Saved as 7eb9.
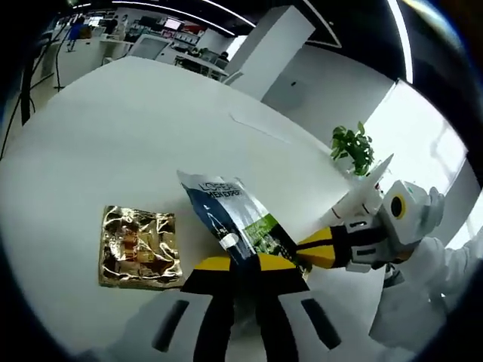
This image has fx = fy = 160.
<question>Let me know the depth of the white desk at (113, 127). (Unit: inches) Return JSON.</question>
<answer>{"answer_in": 5.9}</answer>
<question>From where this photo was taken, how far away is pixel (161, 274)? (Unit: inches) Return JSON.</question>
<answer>{"answer_in": 3.5}</answer>
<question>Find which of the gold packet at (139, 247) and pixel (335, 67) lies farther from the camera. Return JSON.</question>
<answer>{"answer": "pixel (335, 67)"}</answer>
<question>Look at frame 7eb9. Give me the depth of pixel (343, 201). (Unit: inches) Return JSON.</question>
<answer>{"answer_in": 9.5}</answer>
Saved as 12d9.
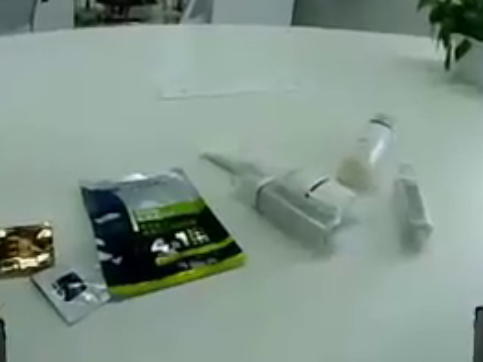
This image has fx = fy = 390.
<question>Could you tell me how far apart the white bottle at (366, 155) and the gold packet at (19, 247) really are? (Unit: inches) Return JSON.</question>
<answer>{"answer_in": 14.8}</answer>
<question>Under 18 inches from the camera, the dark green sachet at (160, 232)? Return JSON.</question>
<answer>{"answer": true}</answer>
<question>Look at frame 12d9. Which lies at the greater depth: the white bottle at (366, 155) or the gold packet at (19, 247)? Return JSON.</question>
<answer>{"answer": "white bottle"}</answer>
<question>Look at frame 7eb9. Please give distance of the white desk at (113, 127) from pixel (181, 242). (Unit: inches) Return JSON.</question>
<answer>{"answer_in": 6.9}</answer>
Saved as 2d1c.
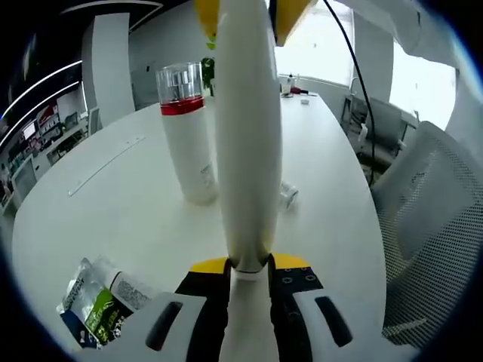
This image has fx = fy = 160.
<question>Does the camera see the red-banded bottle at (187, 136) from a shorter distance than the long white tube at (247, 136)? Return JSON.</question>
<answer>{"answer": false}</answer>
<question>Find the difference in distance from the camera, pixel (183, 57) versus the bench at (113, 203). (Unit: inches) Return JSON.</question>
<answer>{"answer_in": 69.4}</answer>
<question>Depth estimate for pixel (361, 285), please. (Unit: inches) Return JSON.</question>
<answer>{"answer_in": 4.2}</answer>
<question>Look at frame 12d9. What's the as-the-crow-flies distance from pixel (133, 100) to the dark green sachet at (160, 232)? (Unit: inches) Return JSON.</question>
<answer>{"answer_in": 12.7}</answer>
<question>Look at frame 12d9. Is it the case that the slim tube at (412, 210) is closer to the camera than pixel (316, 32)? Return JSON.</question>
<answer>{"answer": true}</answer>
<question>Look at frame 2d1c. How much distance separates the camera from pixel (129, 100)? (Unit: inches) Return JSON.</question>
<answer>{"answer_in": 79.1}</answer>
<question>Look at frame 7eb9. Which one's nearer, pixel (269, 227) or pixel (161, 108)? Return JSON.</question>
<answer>{"answer": "pixel (269, 227)"}</answer>
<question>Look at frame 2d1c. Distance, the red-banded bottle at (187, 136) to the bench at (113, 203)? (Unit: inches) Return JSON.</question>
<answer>{"answer_in": 7.4}</answer>
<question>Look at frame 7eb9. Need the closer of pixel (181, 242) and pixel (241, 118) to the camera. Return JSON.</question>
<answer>{"answer": "pixel (181, 242)"}</answer>
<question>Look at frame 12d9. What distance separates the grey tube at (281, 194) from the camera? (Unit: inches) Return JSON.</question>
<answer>{"answer_in": 14.9}</answer>
